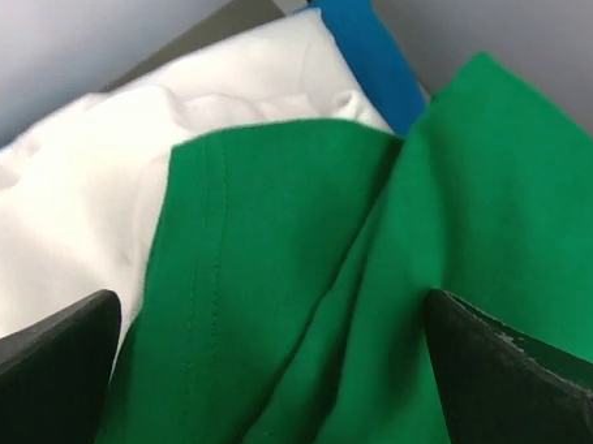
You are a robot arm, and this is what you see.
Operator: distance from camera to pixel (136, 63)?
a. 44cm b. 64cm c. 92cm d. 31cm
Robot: d
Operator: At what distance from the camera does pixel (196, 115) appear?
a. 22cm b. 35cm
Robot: a
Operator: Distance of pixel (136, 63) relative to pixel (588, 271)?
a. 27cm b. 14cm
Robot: a
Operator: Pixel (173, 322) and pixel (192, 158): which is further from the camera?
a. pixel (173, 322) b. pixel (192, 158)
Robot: b
